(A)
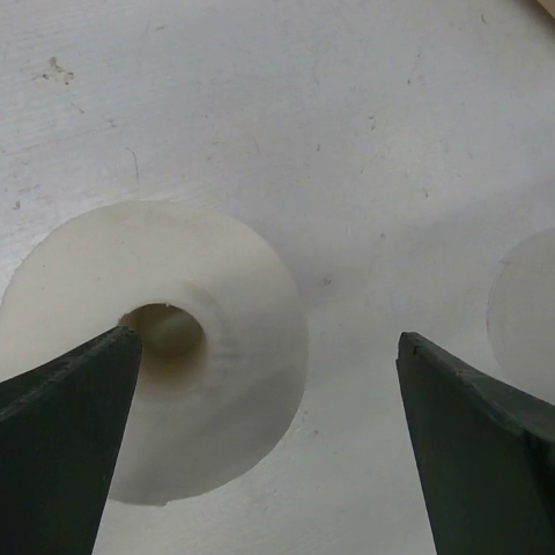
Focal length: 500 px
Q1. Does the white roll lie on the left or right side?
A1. Left.

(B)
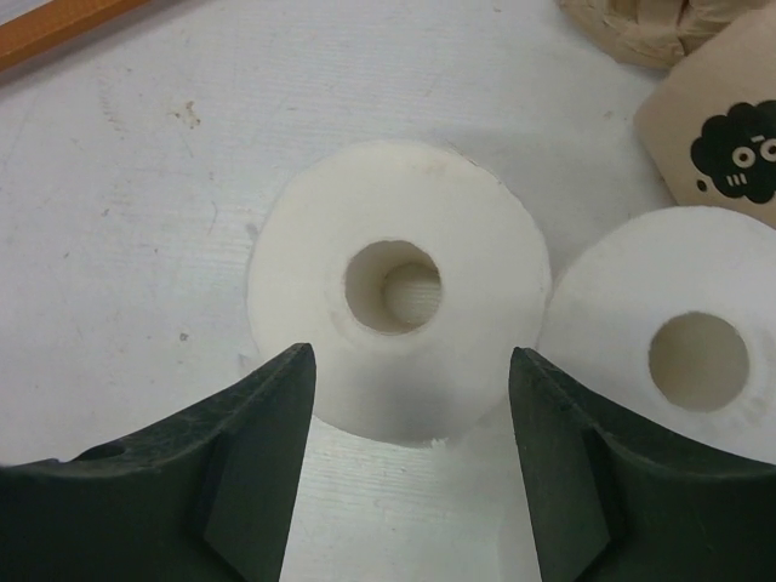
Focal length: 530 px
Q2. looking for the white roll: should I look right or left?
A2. Right.

